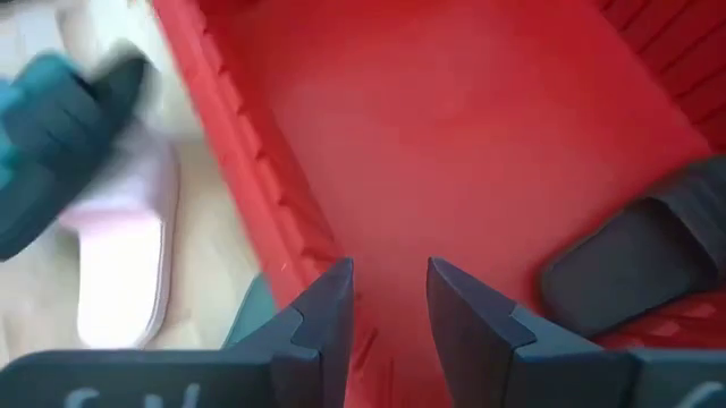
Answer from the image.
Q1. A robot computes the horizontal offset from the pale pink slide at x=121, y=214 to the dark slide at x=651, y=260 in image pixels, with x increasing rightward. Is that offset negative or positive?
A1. Positive.

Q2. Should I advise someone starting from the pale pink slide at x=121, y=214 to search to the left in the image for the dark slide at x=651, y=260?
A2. No.

